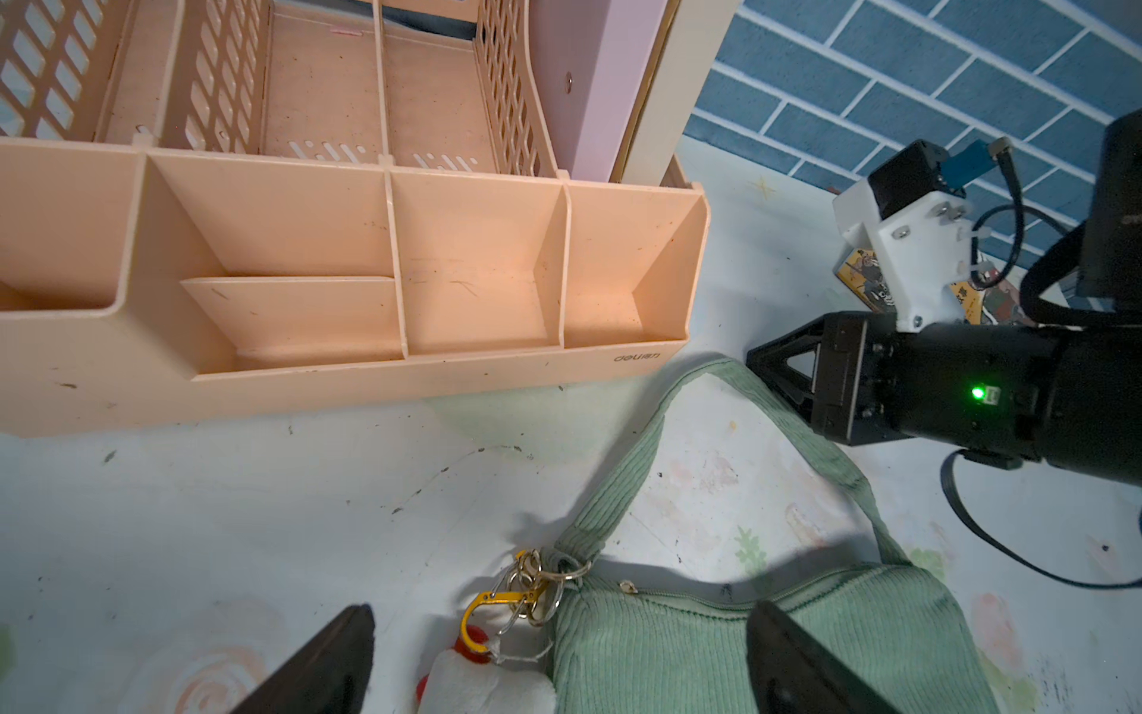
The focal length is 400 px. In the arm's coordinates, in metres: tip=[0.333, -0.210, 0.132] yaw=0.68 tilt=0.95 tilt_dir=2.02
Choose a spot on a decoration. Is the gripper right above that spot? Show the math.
Decoration: pixel (488, 686)
Spot straight below the gripper: (486, 592)
Gap right in the picture ≈ 0.001 m
Gap up in the picture ≈ -0.033 m
Picture right, in the arm's axes = (cos(yaw), sin(yaw)) = (cos(0.68), sin(0.68)) = (0.778, 0.629)
Picture up, in the arm's axes = (-sin(yaw), cos(yaw)) = (-0.629, 0.778)
Move = gap right · picture right + gap up · picture up = 0.001 · (0.778, 0.629) + (-0.033) · (-0.629, 0.778) = (0.022, -0.025) m
Goal = tip + move = (0.333, -0.210) + (0.022, -0.025) = (0.355, -0.235) m
Length of the move = √(0.022² + (-0.025)²) = 0.033 m
Lined up (within 0.02 m)? 0.033 ≥ 0.02, so no
